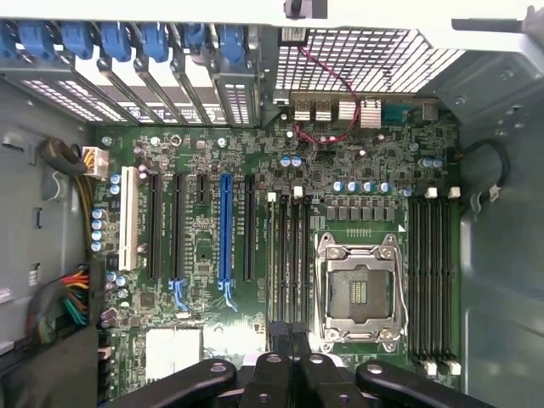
how far away is the socket seen at (361, 293) from the camera in this shot
29.1 centimeters.
What distance is there between the spot at (372, 184) and the socket seen at (361, 293)?
9.7 centimeters.
What's the z-distance of the spot at (114, 381) from the camera?
28.5 centimeters.
Looking at this photo, is the spot at (102, 71) farther from the camera than the spot at (437, 325)? Yes or no?
No.
Where along the depth axis is the spot at (372, 184), counting from the camera?
29.8 centimeters.
I'm trying to figure out if the spot at (500, 207) or the spot at (76, 24) is closer to the camera. Which?
The spot at (76, 24).
For this image, determine the depth of the spot at (152, 241).
28.5 centimeters.
